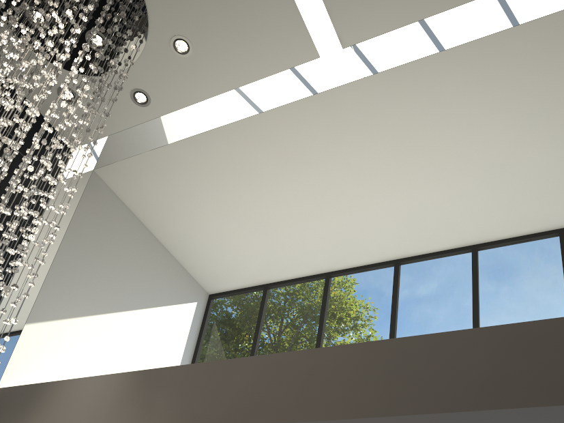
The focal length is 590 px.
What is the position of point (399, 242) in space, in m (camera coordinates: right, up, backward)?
(1.32, -0.34, -6.66)

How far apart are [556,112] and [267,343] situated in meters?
3.80

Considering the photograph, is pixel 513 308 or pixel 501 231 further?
pixel 501 231

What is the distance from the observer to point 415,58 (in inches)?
201

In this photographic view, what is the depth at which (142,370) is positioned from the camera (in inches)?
162

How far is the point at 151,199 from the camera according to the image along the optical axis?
6782 mm

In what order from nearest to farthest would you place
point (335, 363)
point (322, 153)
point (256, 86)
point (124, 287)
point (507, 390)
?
point (507, 390) < point (335, 363) < point (256, 86) < point (322, 153) < point (124, 287)

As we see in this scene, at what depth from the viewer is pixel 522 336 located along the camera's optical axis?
298 centimetres

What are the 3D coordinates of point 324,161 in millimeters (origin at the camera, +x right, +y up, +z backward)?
(419, 467, -6002)

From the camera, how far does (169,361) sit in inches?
270

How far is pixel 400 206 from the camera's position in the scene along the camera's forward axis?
6.27m

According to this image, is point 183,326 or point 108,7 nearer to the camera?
point 108,7

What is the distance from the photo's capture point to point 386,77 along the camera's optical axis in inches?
207

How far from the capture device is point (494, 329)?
10.1ft

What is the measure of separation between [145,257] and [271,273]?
155 cm

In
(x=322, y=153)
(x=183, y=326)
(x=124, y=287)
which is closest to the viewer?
(x=322, y=153)

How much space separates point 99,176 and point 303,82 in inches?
101

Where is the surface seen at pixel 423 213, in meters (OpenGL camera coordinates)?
(1.48, -0.02, -6.28)

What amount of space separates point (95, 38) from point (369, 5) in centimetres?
221

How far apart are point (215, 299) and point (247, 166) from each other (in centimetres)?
237

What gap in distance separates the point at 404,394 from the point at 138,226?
4.67 m

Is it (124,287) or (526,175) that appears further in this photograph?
(124,287)

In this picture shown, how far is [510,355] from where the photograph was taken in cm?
294
